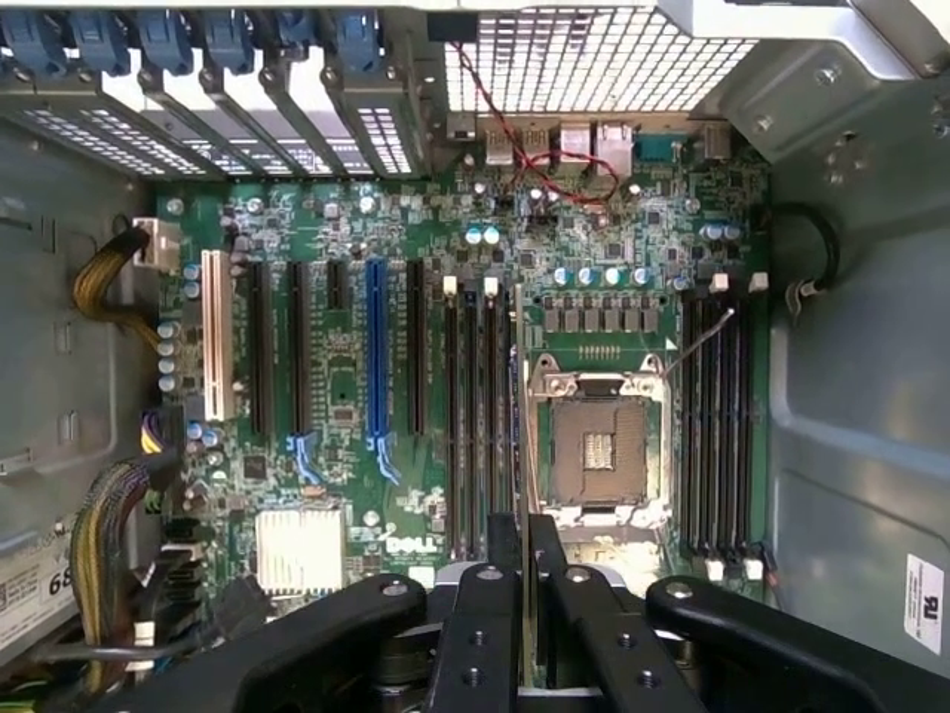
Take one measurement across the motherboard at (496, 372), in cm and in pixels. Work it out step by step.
Real size ≈ 31.7 cm
Opposite edges: (159, 383), (766, 364)
Size in pixels = √((766 - 159)² + (383 - 364)²) = 607 px
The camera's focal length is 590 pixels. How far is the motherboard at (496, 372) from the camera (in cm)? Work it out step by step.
Depth = focal length · real size / size in pixels = 590 · 31.7 / 607 = 30.8 cm
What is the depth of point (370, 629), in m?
0.09
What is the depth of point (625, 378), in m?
0.31
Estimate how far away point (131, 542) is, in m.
0.30
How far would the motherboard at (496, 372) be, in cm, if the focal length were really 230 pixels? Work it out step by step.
Depth = focal length · real size / size in pixels = 230 · 31.7 / 607 = 12.0 cm
